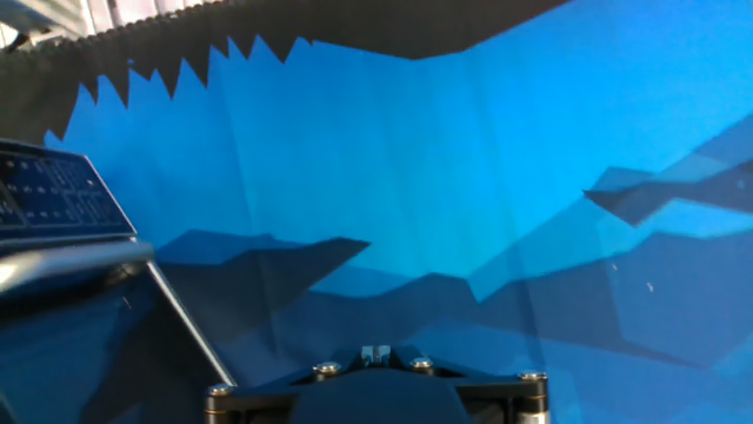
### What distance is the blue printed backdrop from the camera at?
0.435 m

